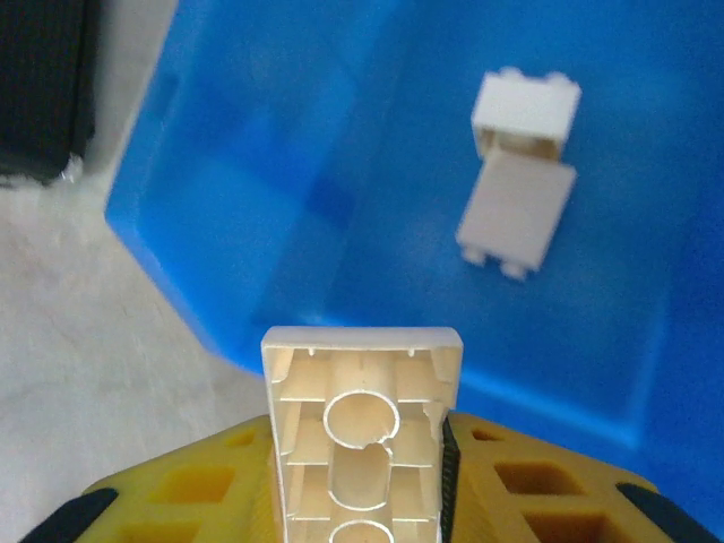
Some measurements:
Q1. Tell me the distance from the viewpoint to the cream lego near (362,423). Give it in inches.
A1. 3.1 in

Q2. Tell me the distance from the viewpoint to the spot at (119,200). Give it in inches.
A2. 4.0 in

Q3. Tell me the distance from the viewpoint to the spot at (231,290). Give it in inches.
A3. 5.4 in

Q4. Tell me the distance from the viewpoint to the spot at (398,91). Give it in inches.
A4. 8.0 in

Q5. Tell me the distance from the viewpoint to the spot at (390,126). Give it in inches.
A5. 8.0 in

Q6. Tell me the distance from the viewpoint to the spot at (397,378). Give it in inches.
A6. 3.0 in

